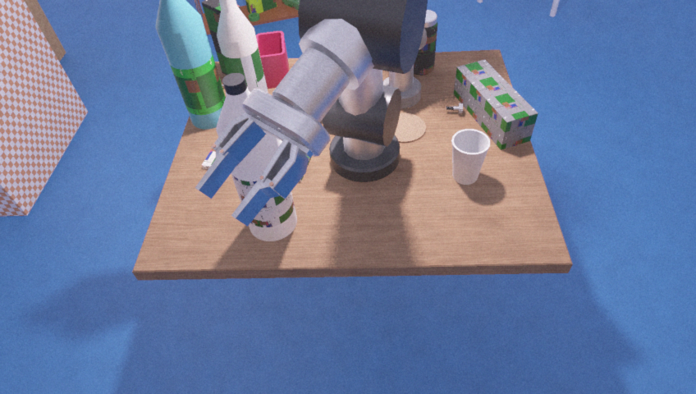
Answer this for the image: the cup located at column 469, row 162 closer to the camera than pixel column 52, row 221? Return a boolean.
true

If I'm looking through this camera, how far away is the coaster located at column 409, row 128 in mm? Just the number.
1043

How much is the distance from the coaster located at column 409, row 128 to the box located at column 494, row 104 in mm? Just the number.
178

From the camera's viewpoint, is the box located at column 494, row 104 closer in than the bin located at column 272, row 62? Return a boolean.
true

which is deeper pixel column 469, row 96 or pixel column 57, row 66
pixel column 57, row 66

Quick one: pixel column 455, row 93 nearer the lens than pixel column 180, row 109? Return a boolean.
true

